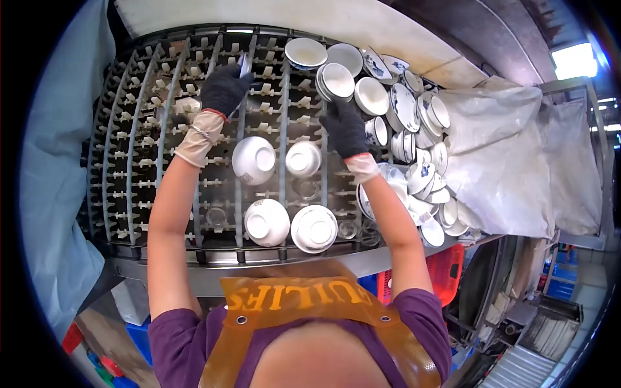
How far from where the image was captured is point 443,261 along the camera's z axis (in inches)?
35.31

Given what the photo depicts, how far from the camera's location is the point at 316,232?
1.411 feet

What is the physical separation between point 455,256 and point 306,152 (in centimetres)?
94.2

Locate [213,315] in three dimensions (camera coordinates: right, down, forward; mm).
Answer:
(-145, 161, 192)

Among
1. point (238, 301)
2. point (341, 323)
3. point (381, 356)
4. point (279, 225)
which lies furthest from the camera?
point (279, 225)

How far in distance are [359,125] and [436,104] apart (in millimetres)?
365

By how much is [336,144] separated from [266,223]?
217 mm

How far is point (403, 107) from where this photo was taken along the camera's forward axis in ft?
1.707

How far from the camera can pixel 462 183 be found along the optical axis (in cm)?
54.4

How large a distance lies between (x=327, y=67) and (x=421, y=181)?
0.384m

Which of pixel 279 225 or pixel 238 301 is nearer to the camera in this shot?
pixel 238 301

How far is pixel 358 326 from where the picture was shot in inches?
7.40

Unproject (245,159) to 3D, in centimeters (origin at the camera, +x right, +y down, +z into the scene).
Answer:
(-16.6, -6.7, 38.7)

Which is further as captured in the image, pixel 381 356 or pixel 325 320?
pixel 325 320

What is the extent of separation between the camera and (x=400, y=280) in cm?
29.9

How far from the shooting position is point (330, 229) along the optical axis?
445mm

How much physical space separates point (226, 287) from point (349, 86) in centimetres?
51.8

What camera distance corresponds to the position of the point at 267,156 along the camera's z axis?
409 millimetres

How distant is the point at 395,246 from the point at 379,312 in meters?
0.167

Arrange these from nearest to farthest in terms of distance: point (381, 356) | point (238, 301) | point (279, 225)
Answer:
point (381, 356) → point (238, 301) → point (279, 225)

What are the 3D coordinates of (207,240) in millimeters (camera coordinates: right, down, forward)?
(-613, 250, 891)

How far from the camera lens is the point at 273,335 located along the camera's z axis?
0.170m
